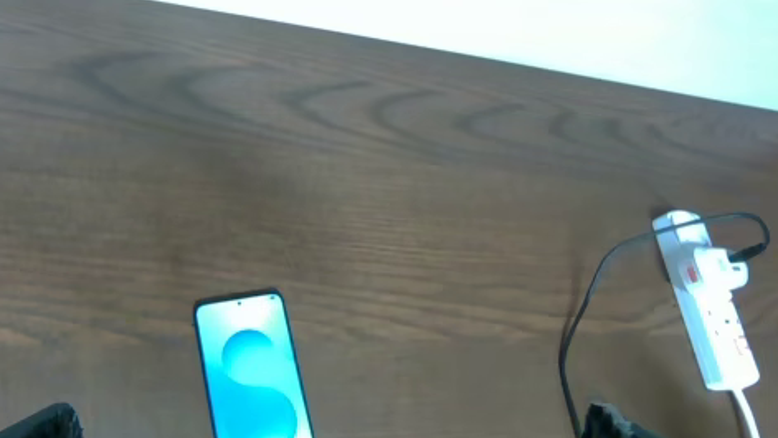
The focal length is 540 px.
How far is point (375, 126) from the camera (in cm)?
57.7
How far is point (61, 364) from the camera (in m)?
0.400
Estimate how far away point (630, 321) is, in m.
0.584
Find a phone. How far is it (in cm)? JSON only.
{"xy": [258, 405], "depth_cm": 42.3}
